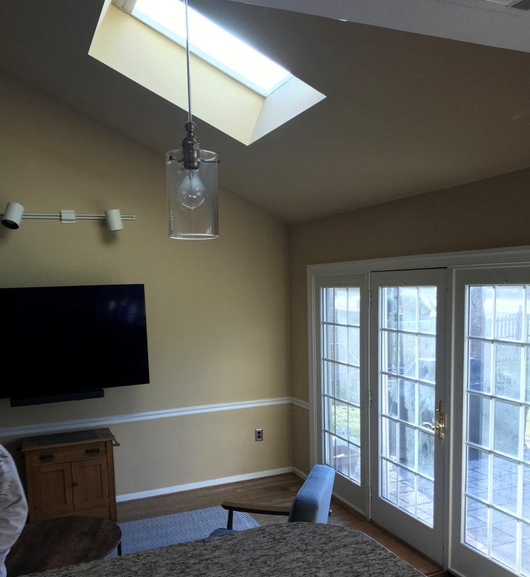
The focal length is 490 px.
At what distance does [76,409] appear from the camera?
3979 mm

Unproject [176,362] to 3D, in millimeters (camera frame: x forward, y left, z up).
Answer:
(4293, 769, -647)

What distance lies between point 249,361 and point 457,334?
2.14 m

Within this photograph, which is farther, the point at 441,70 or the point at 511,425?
the point at 511,425

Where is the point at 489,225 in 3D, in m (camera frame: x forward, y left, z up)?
(2.69, -1.23, 0.34)

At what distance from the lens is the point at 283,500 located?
412 cm

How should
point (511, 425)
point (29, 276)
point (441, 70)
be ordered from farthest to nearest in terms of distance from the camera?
point (29, 276) > point (511, 425) > point (441, 70)

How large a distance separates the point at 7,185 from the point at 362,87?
2.84 m

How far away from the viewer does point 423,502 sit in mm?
3250

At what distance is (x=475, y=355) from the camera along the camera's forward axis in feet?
9.30

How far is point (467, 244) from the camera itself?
2832 mm

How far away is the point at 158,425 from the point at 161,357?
590 mm

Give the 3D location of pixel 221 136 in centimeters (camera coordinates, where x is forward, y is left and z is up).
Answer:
(334, 29, 103)

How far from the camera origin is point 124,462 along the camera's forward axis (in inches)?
163

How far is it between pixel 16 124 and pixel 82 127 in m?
0.48

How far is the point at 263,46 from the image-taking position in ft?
7.36

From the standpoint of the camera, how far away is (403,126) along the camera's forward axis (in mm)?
2475

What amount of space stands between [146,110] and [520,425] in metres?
3.02

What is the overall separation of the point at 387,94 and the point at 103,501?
11.1ft

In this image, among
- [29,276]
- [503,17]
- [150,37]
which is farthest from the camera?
[29,276]

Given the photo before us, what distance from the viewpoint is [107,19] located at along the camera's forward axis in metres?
3.06

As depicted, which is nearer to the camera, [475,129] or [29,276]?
[475,129]

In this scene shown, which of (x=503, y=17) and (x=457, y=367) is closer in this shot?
(x=503, y=17)
